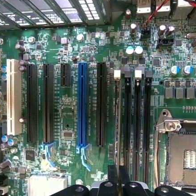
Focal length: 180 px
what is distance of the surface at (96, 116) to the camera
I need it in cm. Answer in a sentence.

From the lens, the surface at (96, 116) is about 18.9 cm away.

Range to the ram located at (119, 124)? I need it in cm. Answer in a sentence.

The ram located at (119, 124) is at a depth of 18.9 cm.

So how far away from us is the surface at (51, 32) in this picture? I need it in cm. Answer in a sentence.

The surface at (51, 32) lies at roughly 20.7 cm from the camera.

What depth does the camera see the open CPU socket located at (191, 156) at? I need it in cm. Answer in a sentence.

In camera coordinates, the open CPU socket located at (191, 156) has a depth of 17.7 cm.

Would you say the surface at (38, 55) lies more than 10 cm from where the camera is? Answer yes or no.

Yes

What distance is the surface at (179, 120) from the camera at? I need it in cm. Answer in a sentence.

The estimated depth of the surface at (179, 120) from the camera is 17.6 cm.

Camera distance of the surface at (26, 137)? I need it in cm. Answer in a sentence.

The picture puts the surface at (26, 137) at a depth of 21.3 cm.

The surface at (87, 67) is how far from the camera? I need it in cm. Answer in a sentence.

From the lens, the surface at (87, 67) is about 19.5 cm away.

